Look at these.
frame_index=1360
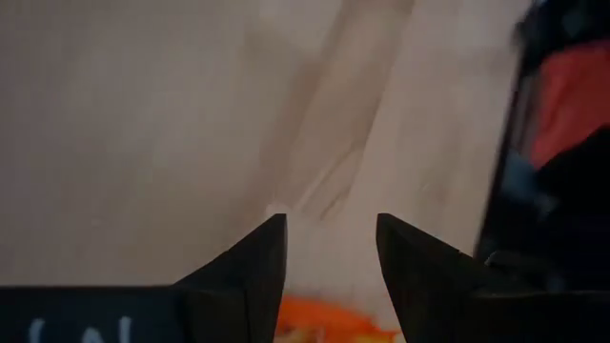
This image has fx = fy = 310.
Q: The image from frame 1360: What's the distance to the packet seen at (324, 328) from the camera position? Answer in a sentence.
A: Along the camera's viewing axis, the packet seen at (324, 328) is 0.164 m out.
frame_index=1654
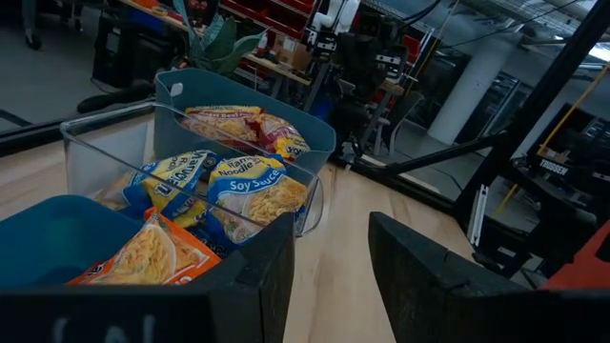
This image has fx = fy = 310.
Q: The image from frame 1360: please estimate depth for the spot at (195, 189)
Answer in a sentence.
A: The spot at (195, 189) is at a depth of 0.128 m.
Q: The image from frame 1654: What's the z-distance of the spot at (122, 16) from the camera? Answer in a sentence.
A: The depth at the spot at (122, 16) is 2.780 m.
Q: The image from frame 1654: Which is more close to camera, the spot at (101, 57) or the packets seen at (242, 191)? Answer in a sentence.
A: Of the spot at (101, 57) and the packets seen at (242, 191), nearest the camera position is the packets seen at (242, 191).
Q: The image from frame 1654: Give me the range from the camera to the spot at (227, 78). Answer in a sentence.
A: The camera is separated from the spot at (227, 78) by 0.562 m.
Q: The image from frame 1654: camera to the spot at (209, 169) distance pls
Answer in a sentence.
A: The distance between the camera and the spot at (209, 169) comes out to 0.360 m.
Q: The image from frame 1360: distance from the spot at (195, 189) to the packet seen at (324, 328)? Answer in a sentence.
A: The vector from the spot at (195, 189) to the packet seen at (324, 328) has a length of 0.101 m.
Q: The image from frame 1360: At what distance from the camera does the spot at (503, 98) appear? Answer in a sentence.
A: The range from the camera to the spot at (503, 98) is 0.285 m.
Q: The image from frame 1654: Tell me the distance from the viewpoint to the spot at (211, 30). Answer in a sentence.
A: The range from the camera to the spot at (211, 30) is 0.558 m.
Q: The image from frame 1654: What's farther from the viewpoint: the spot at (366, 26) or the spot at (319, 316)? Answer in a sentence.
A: Of the spot at (366, 26) and the spot at (319, 316), the one farther from the camera is the spot at (366, 26).
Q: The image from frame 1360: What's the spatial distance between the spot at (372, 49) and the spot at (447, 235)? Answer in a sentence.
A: Measured point to point, the spot at (372, 49) and the spot at (447, 235) are 0.148 m apart.
